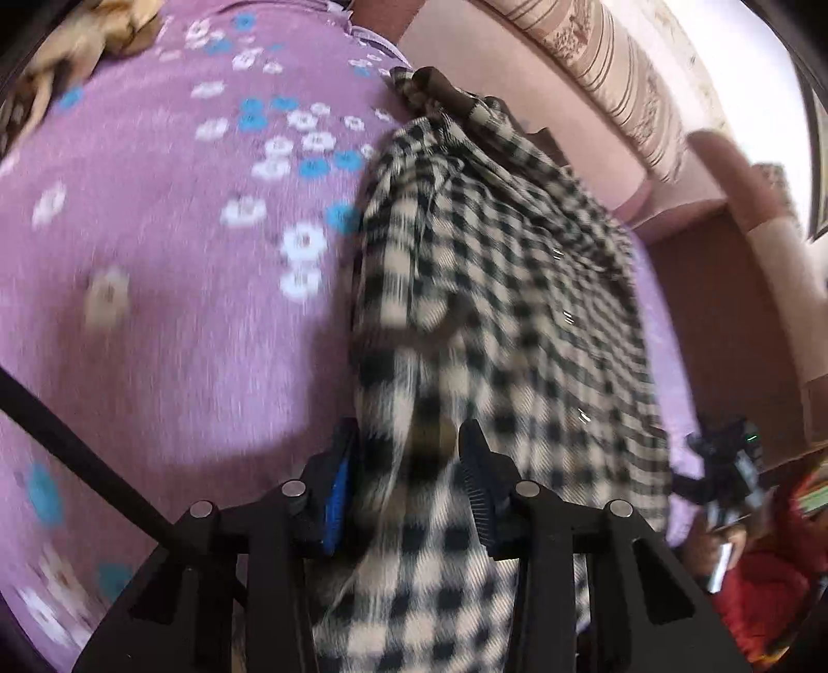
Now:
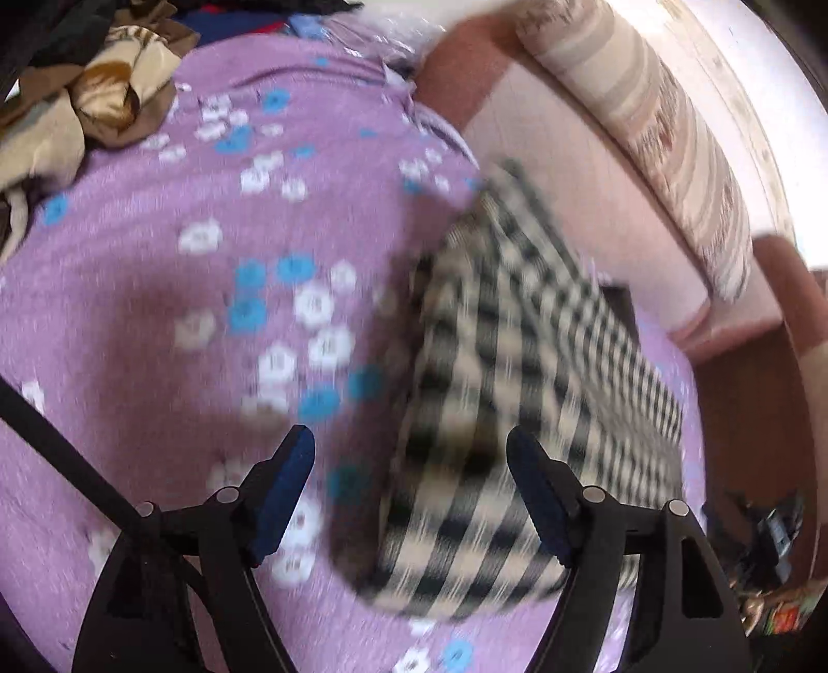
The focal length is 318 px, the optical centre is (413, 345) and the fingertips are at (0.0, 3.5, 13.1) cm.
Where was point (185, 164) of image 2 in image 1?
[182, 58]
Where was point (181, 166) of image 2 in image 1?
[180, 60]
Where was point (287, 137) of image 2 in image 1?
[260, 43]
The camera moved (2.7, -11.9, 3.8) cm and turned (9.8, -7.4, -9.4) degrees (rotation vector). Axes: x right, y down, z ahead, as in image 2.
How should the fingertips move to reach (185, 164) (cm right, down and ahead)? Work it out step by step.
Match in image 1: (182, 58)
Lens distortion: too large to triangulate
Depth by eye ≈ 15.6 cm
Right of the camera ≈ -16.4 cm
Down from the camera ≈ -13.1 cm
From the fingertips = (right, down, depth) - fingertips = (-16.4, -13.1, 15.6) - (0.0, 3.5, 13.1) = (-16.4, -16.6, 2.5) cm
Would the fingertips close on that exact spot? no
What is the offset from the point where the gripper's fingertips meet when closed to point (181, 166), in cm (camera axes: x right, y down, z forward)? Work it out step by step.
Match in image 1: (180, 60)
Lens distortion: too large to triangulate
Depth by eye ≈ 15.4 cm
Right of the camera ≈ -16.5 cm
Down from the camera ≈ -12.8 cm
From the fingertips = (right, down, depth) - fingertips = (-16.5, -12.8, 15.4) - (0.0, 3.5, 13.1) = (-16.5, -16.3, 2.3) cm
Would the fingertips close on that exact spot? no
